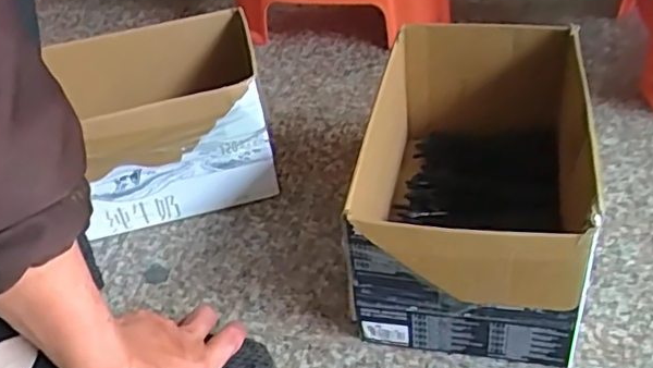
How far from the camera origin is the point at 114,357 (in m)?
0.383

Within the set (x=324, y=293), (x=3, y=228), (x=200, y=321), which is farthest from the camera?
(x=324, y=293)

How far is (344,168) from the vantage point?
2.311 feet

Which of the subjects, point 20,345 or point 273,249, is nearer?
point 20,345

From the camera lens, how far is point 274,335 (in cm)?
54.4

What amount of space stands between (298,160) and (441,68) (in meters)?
0.190

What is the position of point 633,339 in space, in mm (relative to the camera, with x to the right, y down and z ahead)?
(236, 119, 493)

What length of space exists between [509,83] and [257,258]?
0.973 ft

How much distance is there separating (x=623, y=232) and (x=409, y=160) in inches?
8.72

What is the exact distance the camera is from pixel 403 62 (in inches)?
24.96

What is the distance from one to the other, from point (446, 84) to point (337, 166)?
0.483ft

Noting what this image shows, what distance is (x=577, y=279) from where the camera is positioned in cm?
41.8

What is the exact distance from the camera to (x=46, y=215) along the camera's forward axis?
311 mm

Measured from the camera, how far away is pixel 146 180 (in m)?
0.633

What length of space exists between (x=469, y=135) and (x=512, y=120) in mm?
45

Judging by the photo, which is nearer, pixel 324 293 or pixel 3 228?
pixel 3 228

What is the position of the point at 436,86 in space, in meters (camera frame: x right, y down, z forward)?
(0.112, -0.099, 0.653)

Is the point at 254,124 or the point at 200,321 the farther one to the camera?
the point at 254,124

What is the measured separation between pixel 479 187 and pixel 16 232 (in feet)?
1.357

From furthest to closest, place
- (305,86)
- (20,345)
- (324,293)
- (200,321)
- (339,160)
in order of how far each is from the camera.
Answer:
(305,86), (339,160), (324,293), (200,321), (20,345)

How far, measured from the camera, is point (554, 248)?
402mm

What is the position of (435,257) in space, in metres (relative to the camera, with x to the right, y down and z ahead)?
(0.073, 0.049, 0.428)

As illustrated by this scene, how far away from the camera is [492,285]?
0.440 metres
